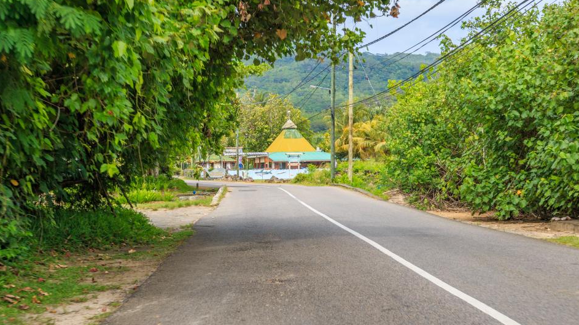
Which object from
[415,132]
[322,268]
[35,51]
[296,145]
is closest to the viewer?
[35,51]

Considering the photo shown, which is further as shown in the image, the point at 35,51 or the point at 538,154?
the point at 538,154

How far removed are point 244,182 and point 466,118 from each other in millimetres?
40900

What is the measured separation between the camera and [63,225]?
7666mm

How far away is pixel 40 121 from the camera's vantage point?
494 centimetres

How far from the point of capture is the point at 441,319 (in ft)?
13.3

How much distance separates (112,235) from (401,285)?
5.54m

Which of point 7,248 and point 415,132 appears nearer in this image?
point 7,248

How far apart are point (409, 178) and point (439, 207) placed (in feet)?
5.86

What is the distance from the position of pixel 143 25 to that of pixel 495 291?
4.48 m

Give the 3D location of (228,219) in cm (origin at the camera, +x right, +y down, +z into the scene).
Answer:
(-175, 165, 1338)

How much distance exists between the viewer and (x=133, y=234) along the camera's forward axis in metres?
8.95

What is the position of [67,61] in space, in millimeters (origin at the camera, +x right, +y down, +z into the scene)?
(-2405, -1099, 5056)

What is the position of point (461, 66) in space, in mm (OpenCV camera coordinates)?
(6802, -3800, 18406)

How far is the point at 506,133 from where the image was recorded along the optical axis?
11.5 meters

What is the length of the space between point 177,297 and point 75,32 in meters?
2.93

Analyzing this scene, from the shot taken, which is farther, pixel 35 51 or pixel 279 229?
pixel 279 229

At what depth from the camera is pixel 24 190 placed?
573cm

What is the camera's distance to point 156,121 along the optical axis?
5.89m

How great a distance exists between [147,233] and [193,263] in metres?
2.79

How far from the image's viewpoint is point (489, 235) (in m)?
9.36

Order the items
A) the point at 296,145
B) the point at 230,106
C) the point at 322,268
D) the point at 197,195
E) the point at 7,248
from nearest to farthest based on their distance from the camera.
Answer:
the point at 7,248, the point at 322,268, the point at 230,106, the point at 197,195, the point at 296,145

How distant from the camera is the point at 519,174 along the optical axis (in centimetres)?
1133
